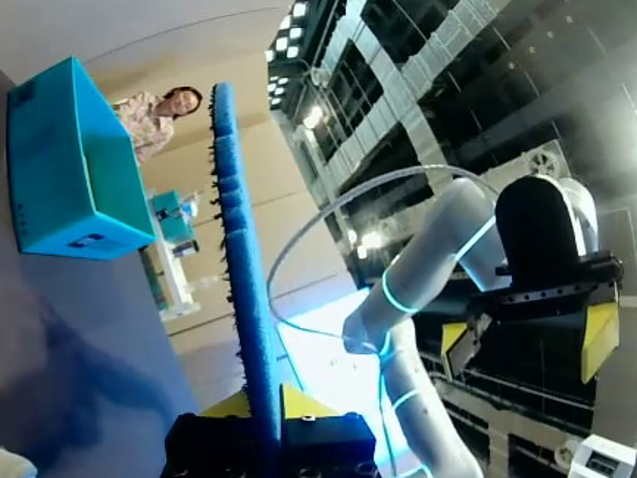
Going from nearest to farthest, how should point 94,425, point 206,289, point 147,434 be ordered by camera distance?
1. point 94,425
2. point 147,434
3. point 206,289

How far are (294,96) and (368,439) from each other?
7217mm

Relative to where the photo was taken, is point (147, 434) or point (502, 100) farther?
point (502, 100)

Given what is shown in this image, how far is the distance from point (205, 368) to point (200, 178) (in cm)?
156.7

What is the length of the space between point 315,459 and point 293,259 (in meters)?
2.380

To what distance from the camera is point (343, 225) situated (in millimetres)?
6648

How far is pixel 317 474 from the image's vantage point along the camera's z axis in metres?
0.063

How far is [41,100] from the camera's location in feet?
0.985

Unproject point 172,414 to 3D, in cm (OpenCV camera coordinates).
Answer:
(-37.3, 46.1, 65.9)

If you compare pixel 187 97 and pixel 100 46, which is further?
pixel 187 97

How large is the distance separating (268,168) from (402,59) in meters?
3.132

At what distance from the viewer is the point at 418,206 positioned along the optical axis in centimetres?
497.7

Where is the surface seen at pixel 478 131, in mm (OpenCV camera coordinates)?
(2227, -1483, 3687)

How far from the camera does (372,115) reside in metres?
5.114

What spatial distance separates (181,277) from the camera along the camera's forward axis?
1.883 metres

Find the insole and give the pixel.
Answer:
(244,286)

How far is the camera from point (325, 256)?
8.175 feet

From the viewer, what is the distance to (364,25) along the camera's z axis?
4215 millimetres
